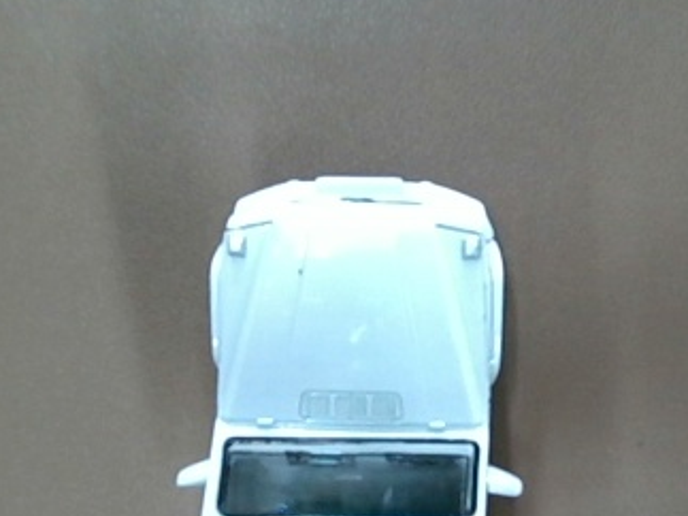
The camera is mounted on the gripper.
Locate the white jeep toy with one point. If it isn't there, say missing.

354,348

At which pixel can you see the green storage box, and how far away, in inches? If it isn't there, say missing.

missing

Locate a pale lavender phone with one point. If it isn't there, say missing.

missing

